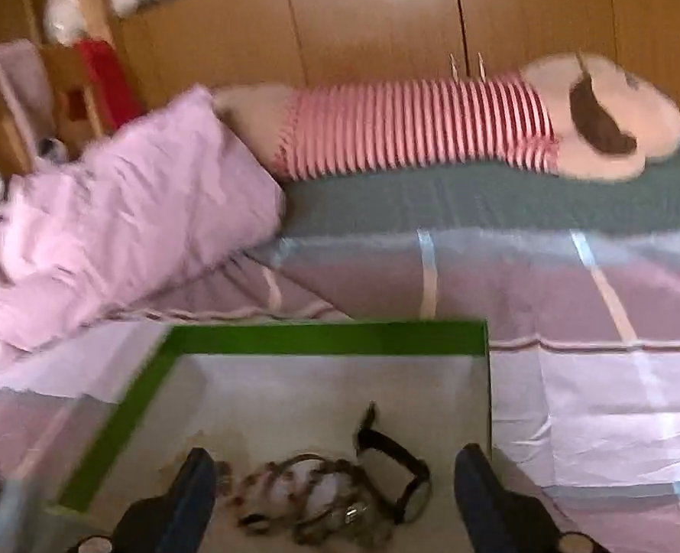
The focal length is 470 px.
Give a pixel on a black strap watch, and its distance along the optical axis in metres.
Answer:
[399, 472], 0.297 metres

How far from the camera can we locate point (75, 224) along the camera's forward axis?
0.573 m

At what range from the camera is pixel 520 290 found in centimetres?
48.0

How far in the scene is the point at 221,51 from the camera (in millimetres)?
1046

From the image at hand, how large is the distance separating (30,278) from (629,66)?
50.57 inches

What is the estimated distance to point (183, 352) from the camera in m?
0.412

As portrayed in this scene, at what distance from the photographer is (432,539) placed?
0.841 ft

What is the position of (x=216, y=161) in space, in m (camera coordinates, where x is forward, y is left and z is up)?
(0.647, 0.175, 0.167)

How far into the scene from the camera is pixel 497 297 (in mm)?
477

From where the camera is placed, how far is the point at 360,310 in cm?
50.1

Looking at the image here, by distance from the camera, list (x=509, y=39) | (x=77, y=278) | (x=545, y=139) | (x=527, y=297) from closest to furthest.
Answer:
(x=527, y=297), (x=77, y=278), (x=545, y=139), (x=509, y=39)

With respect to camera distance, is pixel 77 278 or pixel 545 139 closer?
pixel 77 278

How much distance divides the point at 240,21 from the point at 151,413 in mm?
977

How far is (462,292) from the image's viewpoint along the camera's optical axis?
0.496m

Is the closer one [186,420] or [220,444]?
[220,444]

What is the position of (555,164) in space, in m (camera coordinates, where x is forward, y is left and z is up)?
(0.746, -0.372, 0.204)

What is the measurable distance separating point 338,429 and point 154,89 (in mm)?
1088

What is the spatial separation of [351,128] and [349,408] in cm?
63.9
